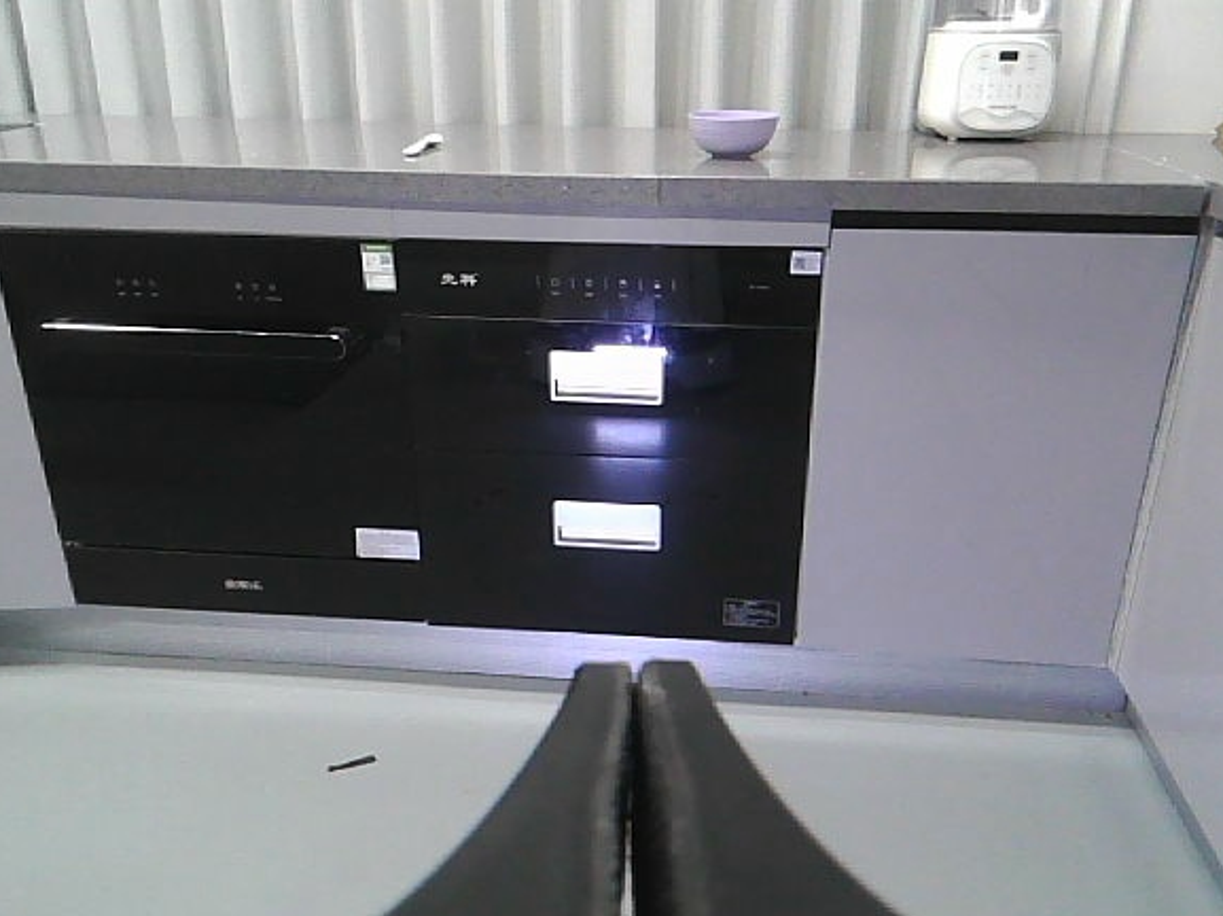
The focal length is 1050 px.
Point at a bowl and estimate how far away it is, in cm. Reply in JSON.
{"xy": [725, 132], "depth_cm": 148.4}
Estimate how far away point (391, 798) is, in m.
1.491
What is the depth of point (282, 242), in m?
1.465
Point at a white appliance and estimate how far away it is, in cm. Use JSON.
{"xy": [988, 75], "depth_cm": 165.9}
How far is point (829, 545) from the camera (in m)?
1.572
